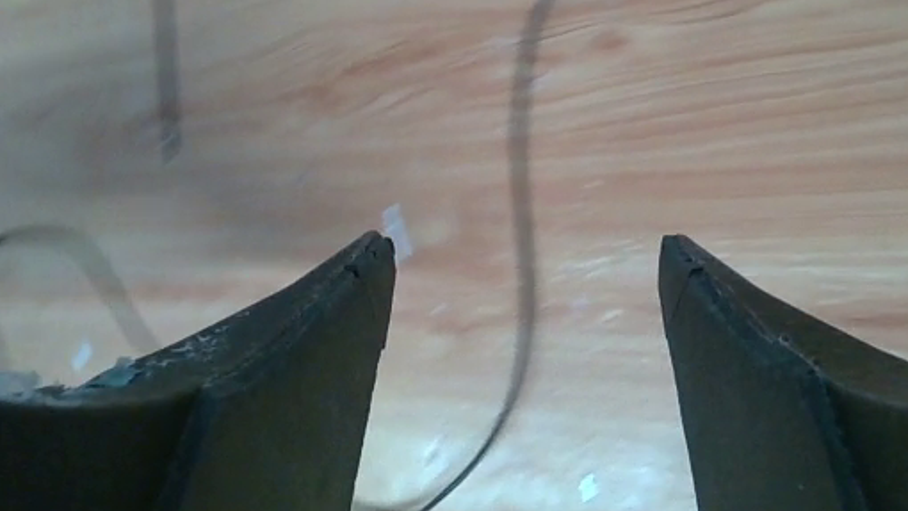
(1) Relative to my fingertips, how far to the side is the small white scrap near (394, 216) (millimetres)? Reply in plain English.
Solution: In the left-right direction, the small white scrap near (394, 216) is displaced from the claw by 58 mm to the left.
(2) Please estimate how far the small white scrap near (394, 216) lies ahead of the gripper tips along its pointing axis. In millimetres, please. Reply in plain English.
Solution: The forward distance from the fingertips along the tool axis to the small white scrap near (394, 216) is 111 mm.
